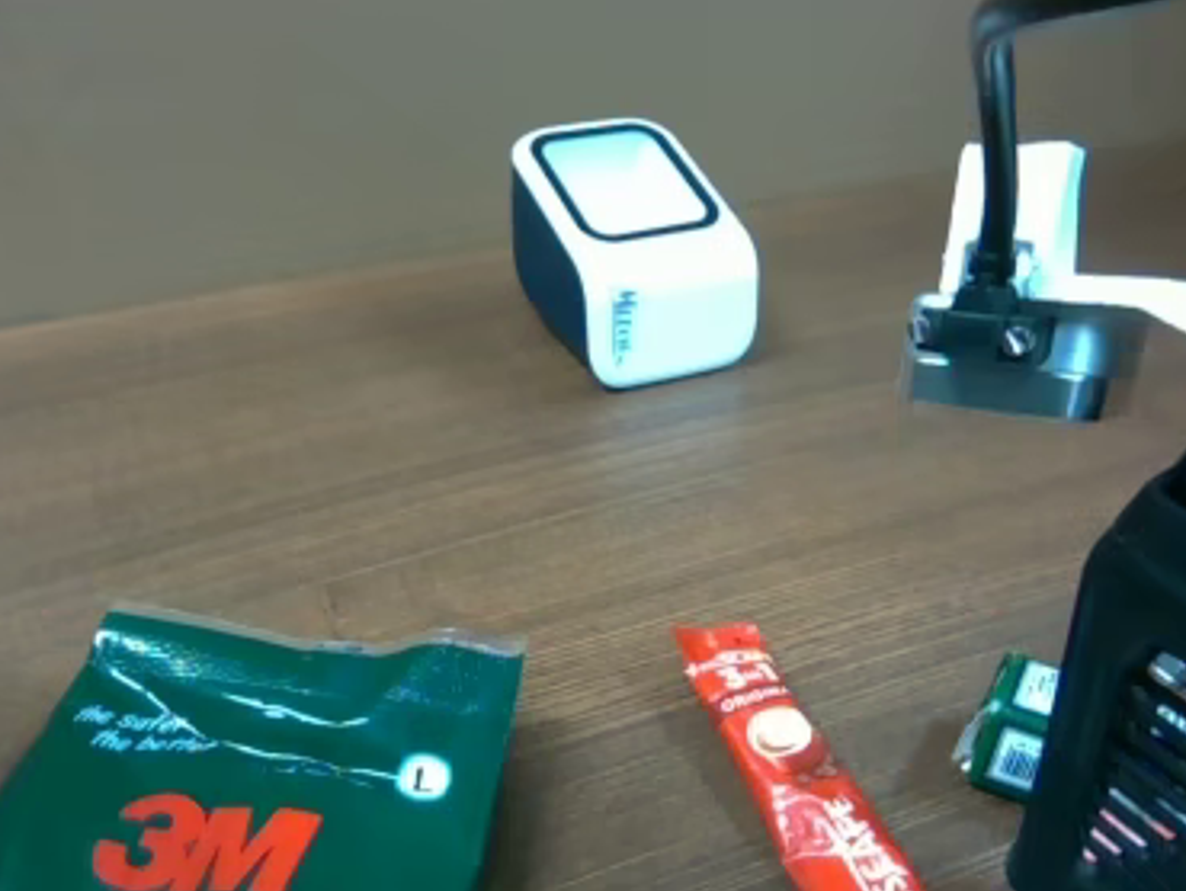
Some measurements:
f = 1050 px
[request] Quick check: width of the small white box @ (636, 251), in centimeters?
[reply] It's about 11.2 centimeters across.
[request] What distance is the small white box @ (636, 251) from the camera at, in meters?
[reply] Approximately 0.462 meters.
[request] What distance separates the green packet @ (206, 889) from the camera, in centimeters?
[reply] Approximately 25.3 centimeters.
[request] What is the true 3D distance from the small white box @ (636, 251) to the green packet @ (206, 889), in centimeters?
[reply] They're about 33.0 centimeters apart.
